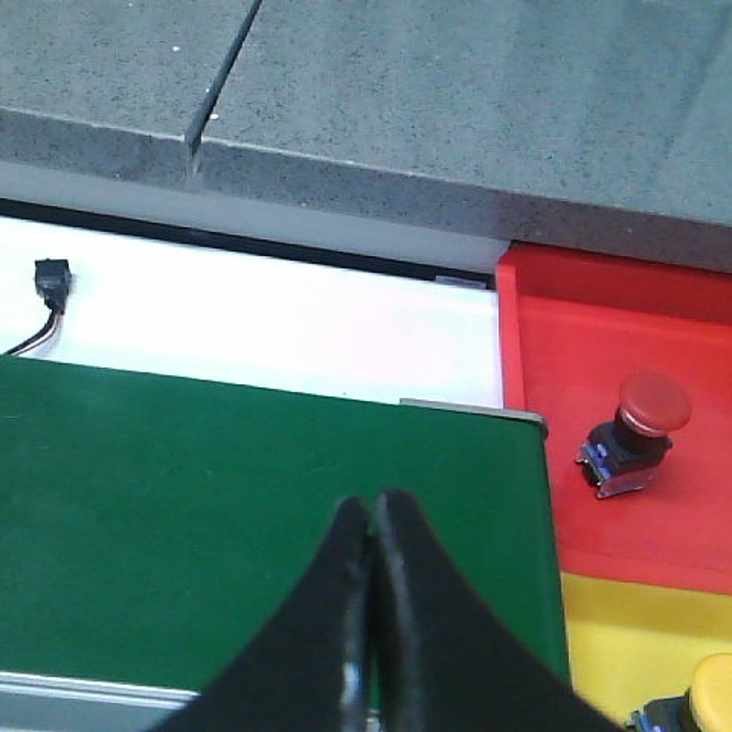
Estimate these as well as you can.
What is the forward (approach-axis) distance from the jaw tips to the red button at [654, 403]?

That'd be 0.266 m.

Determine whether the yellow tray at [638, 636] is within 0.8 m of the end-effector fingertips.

Yes

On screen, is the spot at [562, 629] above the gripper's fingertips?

No.

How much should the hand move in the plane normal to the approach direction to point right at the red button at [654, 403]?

It's 0.145 m right and 0.096 m down.

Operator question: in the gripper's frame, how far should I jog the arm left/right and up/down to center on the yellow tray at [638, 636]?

It's 0.133 m right and 0.204 m down.

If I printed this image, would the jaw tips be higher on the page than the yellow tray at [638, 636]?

Yes.

